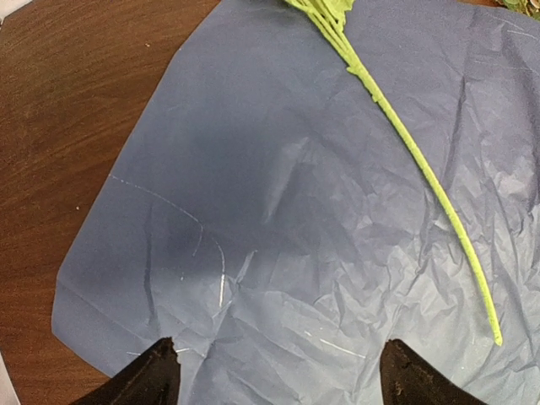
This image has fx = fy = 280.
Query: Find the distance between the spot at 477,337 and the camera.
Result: I'd estimate 8.4 in.
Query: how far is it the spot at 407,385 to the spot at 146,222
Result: ~7.7 in
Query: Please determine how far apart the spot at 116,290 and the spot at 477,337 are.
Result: About 13.0 in.
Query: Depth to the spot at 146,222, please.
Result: Somewhere near 7.9 in.
